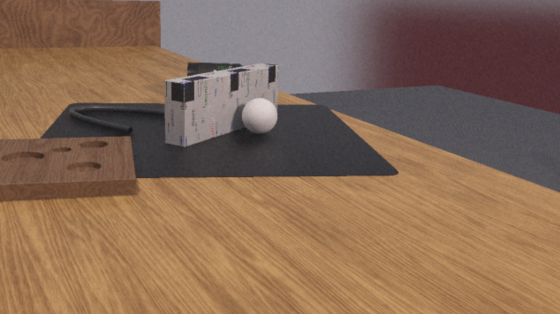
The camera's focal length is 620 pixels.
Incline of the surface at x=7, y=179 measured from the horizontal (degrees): 1
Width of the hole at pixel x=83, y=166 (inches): 1
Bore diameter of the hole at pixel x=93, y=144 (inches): 1
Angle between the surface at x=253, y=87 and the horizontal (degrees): 90
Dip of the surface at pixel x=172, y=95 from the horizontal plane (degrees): 90
